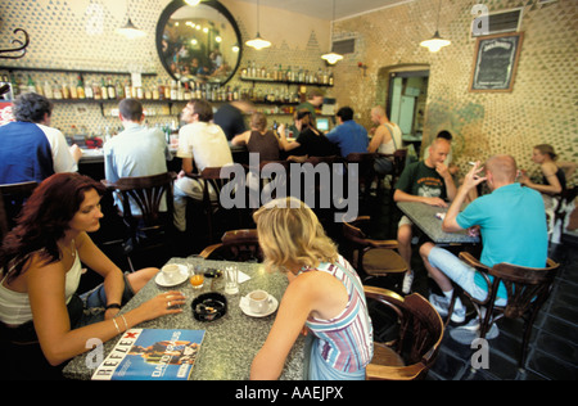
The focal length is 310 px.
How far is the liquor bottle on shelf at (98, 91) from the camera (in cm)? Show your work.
Edge pixels: (97, 84), (98, 100)
Real size ≈ 26.4 cm
Size in pixels = √((98 − 97)² + (100 − 84)²) = 16 px
Distance = focal length × real size / size in pixels = 310 × 26.4 / 16 = 511.5 cm
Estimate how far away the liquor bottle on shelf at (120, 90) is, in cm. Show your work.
Edge pixels: (118, 82), (120, 99)
Real size ≈ 30.1 cm
Size in pixels = √((120 − 118)² + (99 − 82)²) = 17 px
Distance = focal length × real size / size in pixels = 310 × 30.1 / 17 = 548.9 cm
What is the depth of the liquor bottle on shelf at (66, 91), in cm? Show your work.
Edge pixels: (65, 83), (66, 99)
Real size ≈ 25.7 cm
Size in pixels = √((66 − 65)² + (99 − 83)²) = 16 px
Distance = focal length × real size / size in pixels = 310 × 25.7 / 16 = 497.9 cm
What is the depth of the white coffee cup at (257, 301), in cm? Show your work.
Edge pixels: (248, 301), (270, 301)
Real size ≈ 9.4 cm
Size in pixels = 270 − 248 = 22 px
Distance = focal length × real size / size in pixels = 310 × 9.4 / 22 = 132.5 cm
